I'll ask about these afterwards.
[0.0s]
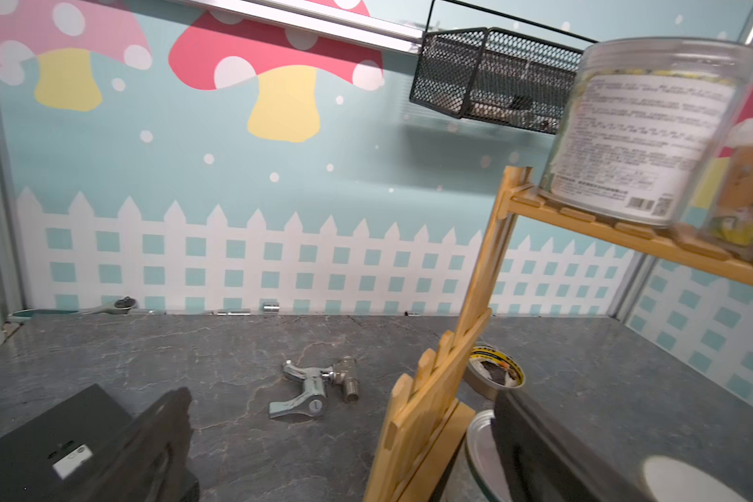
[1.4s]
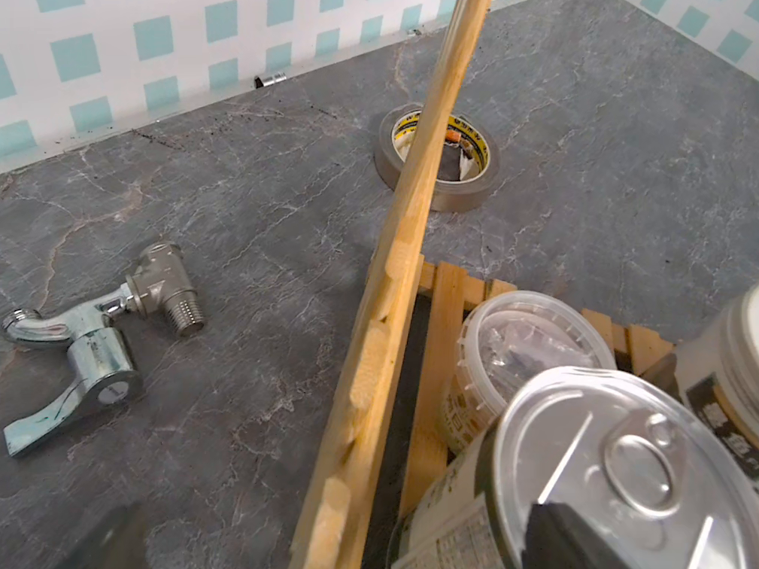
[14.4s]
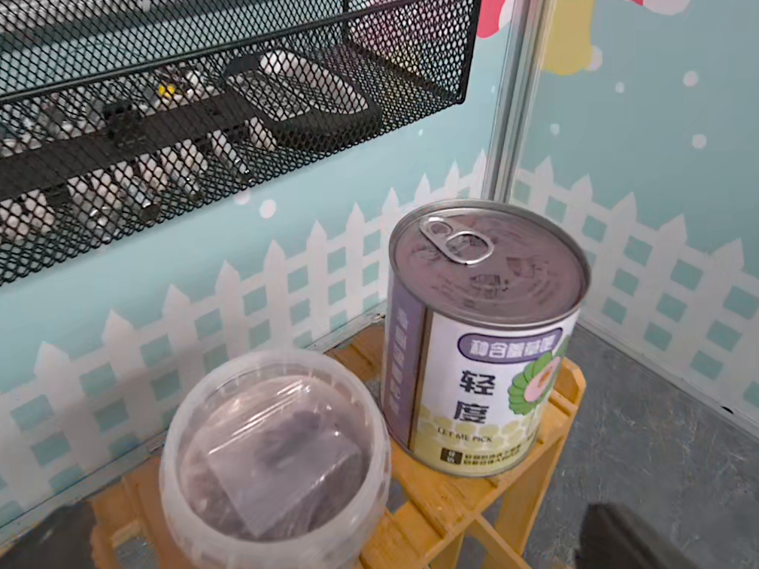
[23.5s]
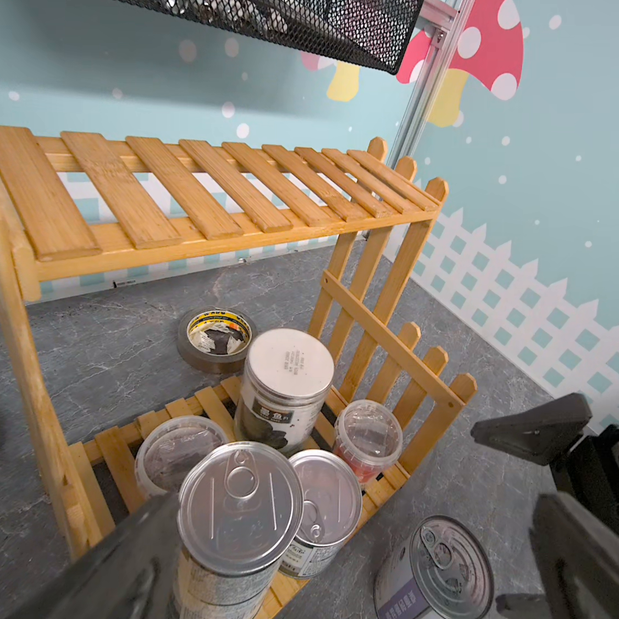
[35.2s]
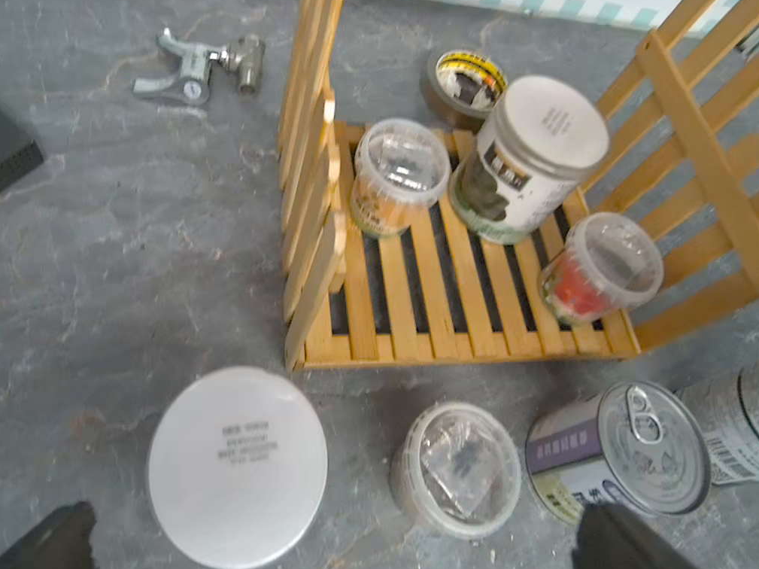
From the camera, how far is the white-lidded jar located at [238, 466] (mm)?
231 millimetres
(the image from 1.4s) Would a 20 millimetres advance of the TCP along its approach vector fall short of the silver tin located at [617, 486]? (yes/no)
yes
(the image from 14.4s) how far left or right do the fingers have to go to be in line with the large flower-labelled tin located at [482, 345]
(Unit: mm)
right 51 millimetres
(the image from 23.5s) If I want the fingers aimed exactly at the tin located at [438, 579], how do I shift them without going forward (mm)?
right 68 millimetres, then down 219 millimetres
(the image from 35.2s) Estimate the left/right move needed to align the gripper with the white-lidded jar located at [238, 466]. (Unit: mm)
left 42 millimetres
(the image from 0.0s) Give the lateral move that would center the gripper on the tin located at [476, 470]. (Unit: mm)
right 80 millimetres
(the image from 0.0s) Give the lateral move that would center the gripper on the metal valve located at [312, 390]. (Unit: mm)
left 29 millimetres
